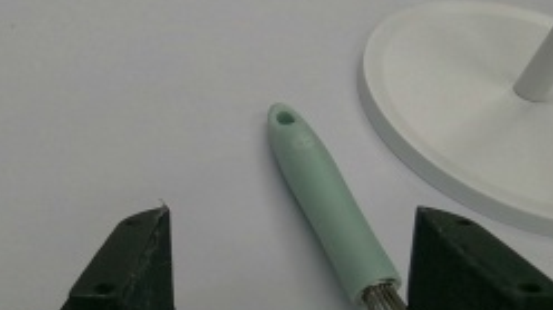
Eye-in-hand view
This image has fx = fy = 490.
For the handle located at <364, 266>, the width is 2.1 cm.
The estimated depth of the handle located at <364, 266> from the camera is 18.9 cm.
